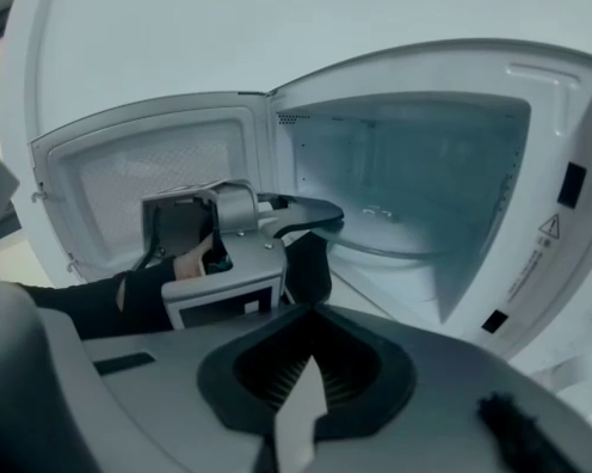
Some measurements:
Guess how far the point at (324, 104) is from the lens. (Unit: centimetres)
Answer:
Roughly 15.6 cm from the viewpoint.
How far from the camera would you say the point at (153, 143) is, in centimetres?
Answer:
Depth: 18.2 cm.
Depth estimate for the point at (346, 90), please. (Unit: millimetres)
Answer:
121 mm from the camera.
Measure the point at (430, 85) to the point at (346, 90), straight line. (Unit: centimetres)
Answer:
Best guess: 7.4 cm.
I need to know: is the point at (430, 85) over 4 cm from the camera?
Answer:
yes
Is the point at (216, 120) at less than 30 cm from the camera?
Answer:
yes
